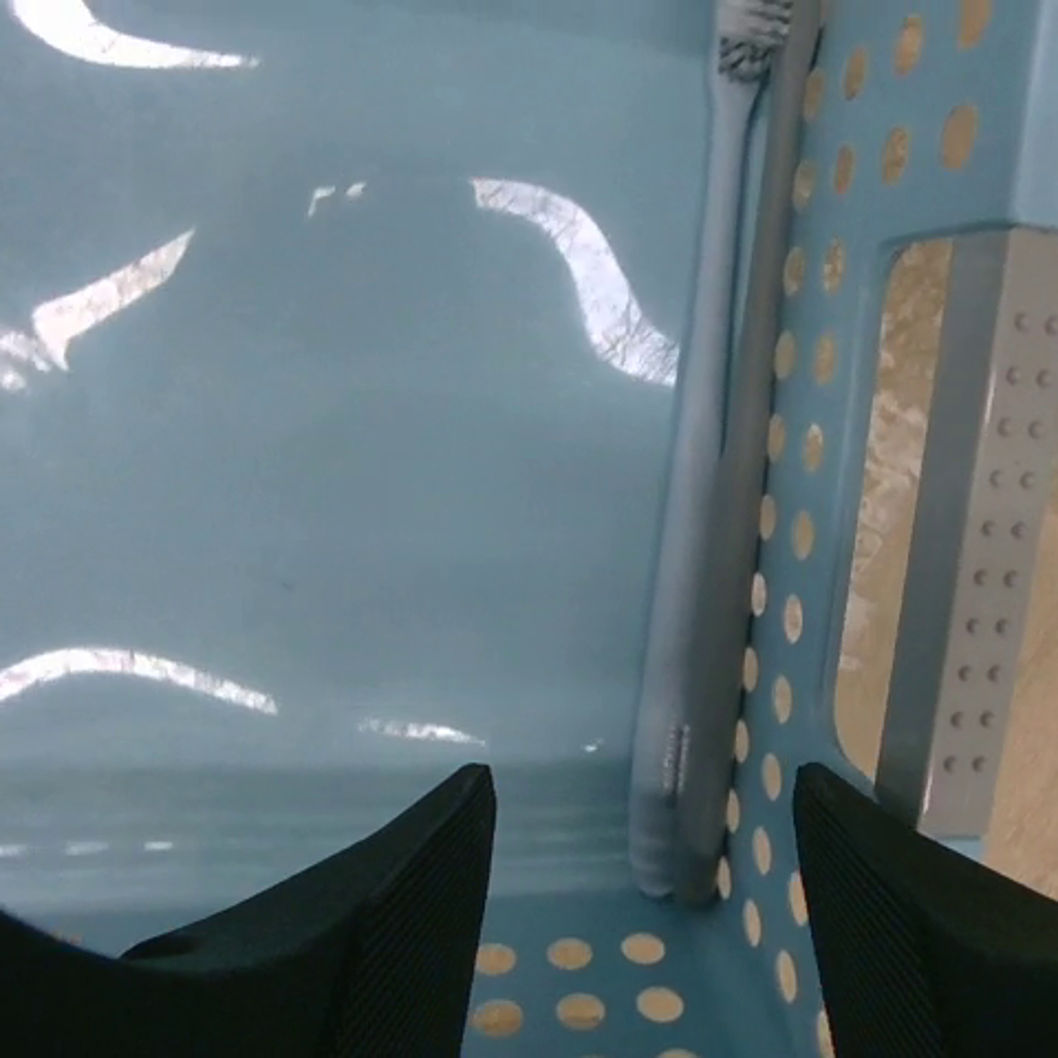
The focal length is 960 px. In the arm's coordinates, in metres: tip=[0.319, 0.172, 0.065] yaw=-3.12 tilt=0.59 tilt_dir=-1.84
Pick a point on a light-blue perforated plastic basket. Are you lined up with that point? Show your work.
Light-blue perforated plastic basket: at (199, 276)
Spot straight below the gripper: (597, 672)
Offset right in the picture ~ -0.070 m
Offset up in the picture ~ 0.078 m
Picture right, in the arm's axes = (cos(yaw), sin(yaw)) = (cos(-3.12), sin(-3.12)) = (-1.000, -0.022)
Picture up, in the arm's axes = (-sin(yaw), cos(yaw)) = (0.022, -1.000)
Move = offset right * picture right + offset up * picture up = -0.070 * (-1.000, -0.022) + 0.078 * (0.022, -1.000) = (0.072, -0.076) m
Goal = tip + move = (0.319, 0.172) + (0.072, -0.076) = (0.391, 0.096) m
Length of the move = sqrt(0.072**2 + (-0.076)**2) = 0.105 m
Lined up (within 0.02 m)? 0.105 >= 0.02, so no
